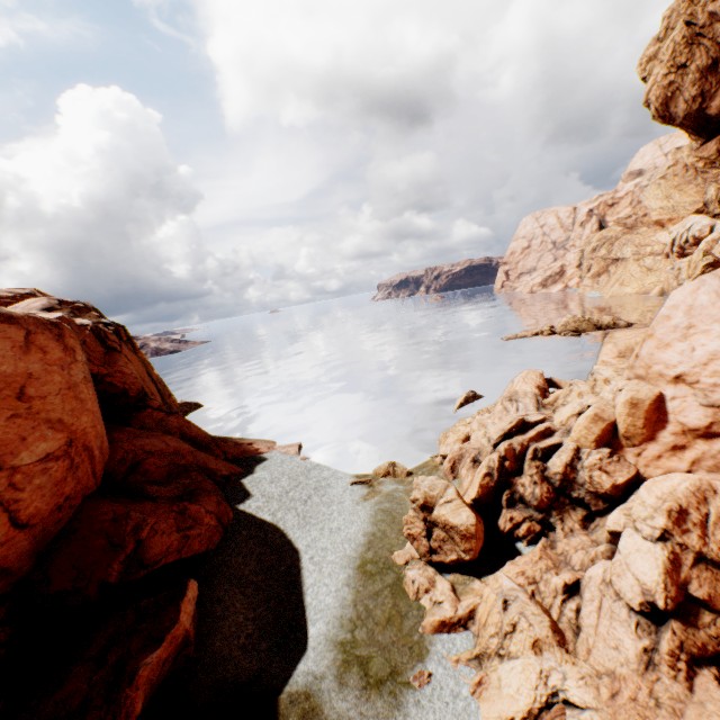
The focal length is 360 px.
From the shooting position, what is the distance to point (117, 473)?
59.7ft

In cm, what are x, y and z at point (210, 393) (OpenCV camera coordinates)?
(-2395, 533, 5784)

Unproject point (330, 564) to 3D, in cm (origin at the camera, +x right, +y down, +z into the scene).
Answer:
(-126, 865, 1524)

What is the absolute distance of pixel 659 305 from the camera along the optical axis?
6131cm

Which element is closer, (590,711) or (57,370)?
(590,711)

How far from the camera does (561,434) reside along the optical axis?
15773 mm

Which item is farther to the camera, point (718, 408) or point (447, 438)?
point (447, 438)

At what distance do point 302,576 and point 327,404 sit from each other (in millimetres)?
26640

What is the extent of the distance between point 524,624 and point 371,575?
5.93 meters

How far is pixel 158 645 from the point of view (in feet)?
29.9

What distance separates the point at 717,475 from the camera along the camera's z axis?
11883mm

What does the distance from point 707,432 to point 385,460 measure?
1761cm

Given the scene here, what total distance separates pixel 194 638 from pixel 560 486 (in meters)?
14.0

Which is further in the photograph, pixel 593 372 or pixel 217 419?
pixel 217 419

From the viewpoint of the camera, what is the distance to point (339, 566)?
15078mm

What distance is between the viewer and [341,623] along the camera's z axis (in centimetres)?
1253

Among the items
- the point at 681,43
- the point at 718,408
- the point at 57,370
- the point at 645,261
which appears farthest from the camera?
the point at 645,261

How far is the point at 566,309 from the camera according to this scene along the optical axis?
7375cm

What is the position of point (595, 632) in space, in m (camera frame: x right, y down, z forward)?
(6.26, 7.24, 9.55)

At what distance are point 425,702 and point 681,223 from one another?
93585 mm

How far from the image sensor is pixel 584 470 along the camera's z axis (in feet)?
46.3

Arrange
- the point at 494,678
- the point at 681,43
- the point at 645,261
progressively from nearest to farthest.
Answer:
1. the point at 494,678
2. the point at 681,43
3. the point at 645,261

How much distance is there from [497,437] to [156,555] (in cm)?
1518
